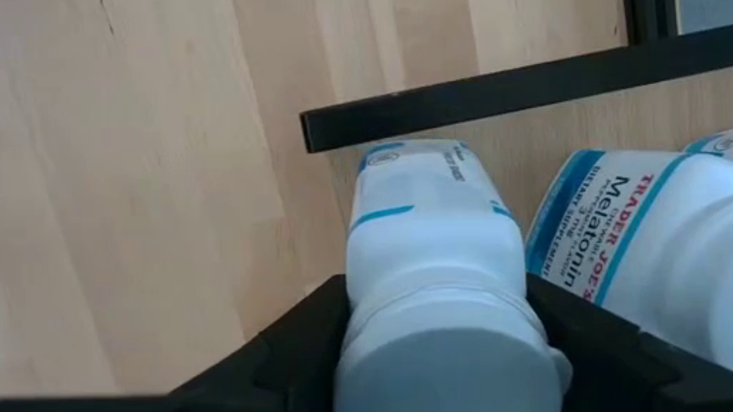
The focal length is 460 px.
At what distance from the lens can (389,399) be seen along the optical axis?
7.2 cm

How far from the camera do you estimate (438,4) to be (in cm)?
28.7

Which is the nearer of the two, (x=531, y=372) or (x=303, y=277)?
(x=531, y=372)

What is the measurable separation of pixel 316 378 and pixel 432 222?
0.119ft

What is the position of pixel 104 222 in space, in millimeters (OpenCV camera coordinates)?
(-168, 11, 303)

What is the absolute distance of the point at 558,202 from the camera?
5.45 inches

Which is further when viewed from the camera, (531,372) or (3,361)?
(3,361)

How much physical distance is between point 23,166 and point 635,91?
0.339 meters

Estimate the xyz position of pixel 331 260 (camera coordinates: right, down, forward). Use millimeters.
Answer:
(-23, 36, 308)

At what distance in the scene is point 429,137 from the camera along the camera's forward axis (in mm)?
151

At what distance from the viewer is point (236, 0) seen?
0.286 m

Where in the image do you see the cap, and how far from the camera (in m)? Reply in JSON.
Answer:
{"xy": [449, 387], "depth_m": 0.071}

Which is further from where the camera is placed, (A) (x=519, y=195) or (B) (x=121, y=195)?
(B) (x=121, y=195)

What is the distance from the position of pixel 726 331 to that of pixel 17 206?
1.190 feet

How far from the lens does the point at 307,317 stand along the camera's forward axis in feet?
0.269

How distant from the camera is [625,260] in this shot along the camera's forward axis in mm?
98

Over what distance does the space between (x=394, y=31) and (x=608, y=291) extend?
23.0cm

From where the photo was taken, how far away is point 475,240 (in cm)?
8.6
